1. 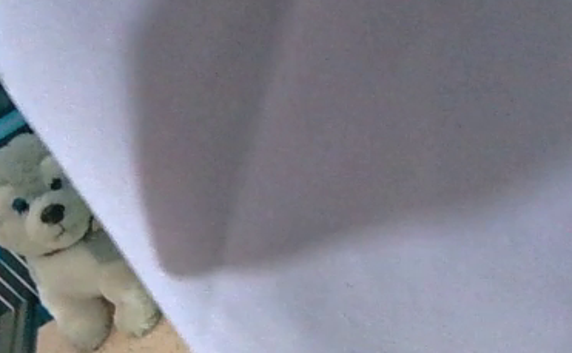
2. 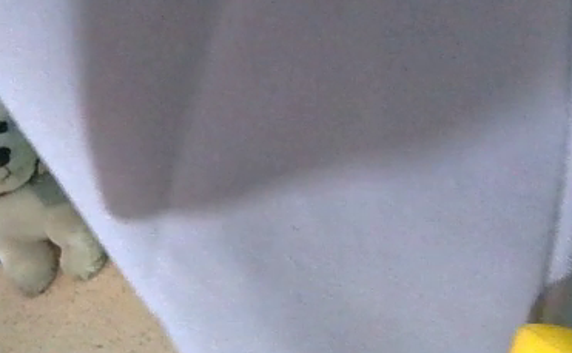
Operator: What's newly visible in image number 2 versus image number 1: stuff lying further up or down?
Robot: down
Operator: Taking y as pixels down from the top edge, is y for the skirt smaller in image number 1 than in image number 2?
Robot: no
